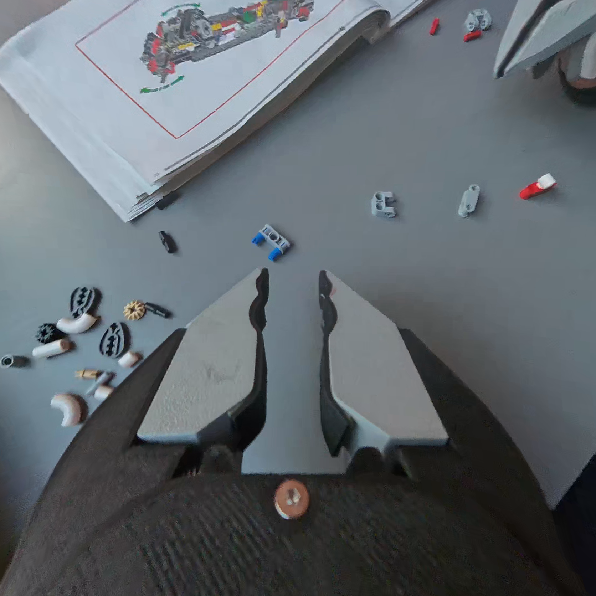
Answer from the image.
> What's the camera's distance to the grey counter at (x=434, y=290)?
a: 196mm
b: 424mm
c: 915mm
a
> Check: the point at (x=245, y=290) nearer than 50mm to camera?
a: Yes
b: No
b
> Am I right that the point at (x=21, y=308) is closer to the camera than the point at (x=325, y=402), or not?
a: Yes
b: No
b
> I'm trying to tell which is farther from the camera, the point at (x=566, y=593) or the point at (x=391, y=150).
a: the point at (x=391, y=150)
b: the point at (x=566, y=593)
a
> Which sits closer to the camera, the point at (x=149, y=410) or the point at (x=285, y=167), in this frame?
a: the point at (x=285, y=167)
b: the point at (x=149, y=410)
b
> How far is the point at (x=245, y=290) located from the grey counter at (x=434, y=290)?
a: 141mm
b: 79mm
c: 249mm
a
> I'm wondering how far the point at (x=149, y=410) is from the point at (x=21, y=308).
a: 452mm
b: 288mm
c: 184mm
c
